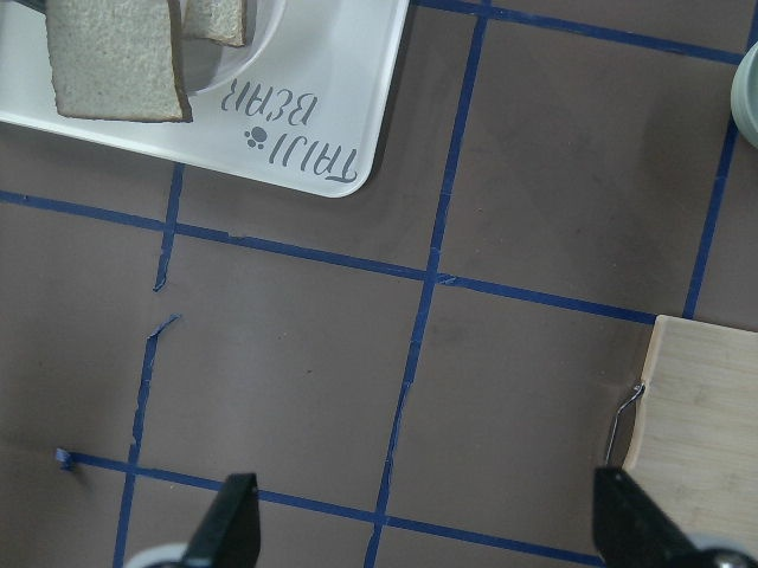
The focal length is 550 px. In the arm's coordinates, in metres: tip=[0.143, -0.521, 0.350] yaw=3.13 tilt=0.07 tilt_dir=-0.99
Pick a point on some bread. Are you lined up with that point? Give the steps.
Bread: pixel (114, 50)
Spot straight below the gripper: (410, 332)
Error right in the picture ≈ -0.213 m
Error up in the picture ≈ 0.223 m
Picture right, in the arm's axes = (cos(yaw), sin(yaw)) = (cos(3.13), sin(3.13)) = (-1.000, 0.012)
Picture up, in the arm's axes = (-sin(yaw), cos(yaw)) = (-0.012, -1.000)
Move = error right × picture right + error up × picture up = -0.213 × (-1.000, 0.012) + 0.223 × (-0.012, -1.000) = (0.210, -0.226) m
Goal = tip + move = (0.143, -0.521) + (0.210, -0.226) = (0.353, -0.747) m
Distance to move = √(0.210² + (-0.226)²) = 0.309 m
Lined up (within 0.02 m)? 0.309 ≥ 0.02, so no
